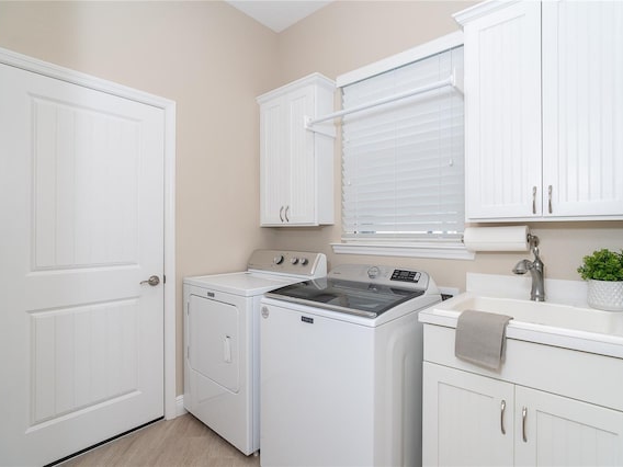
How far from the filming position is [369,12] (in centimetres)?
239

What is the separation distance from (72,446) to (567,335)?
2570 millimetres

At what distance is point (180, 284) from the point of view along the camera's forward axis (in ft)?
8.00

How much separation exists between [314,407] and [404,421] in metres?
0.43

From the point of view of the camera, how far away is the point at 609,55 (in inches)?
51.5

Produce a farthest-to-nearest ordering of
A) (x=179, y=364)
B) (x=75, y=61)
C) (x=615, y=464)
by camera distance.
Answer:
1. (x=179, y=364)
2. (x=75, y=61)
3. (x=615, y=464)

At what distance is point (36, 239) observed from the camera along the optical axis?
6.13 feet

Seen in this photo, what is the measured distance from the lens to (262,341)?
5.98 feet

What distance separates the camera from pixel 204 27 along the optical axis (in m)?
2.58

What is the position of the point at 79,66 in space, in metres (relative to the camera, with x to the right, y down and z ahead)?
(-1.36, -0.98, 2.01)

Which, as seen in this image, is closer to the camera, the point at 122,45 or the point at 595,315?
the point at 595,315

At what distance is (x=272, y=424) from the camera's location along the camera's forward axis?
1.76 meters

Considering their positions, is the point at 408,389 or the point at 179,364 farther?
the point at 179,364

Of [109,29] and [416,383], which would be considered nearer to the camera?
[416,383]

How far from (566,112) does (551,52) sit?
284 millimetres

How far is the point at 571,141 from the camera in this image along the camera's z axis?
1.39 metres

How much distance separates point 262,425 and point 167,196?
160 centimetres

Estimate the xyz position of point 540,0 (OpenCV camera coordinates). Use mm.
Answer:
(1028, -1046, 1461)

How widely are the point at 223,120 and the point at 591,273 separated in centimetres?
256

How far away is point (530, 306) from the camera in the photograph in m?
1.60

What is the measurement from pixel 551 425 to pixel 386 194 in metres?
1.56

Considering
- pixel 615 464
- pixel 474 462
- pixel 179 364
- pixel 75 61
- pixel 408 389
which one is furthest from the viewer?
pixel 179 364

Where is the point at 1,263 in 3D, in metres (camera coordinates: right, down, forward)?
(-1.57, 0.15, 1.75)
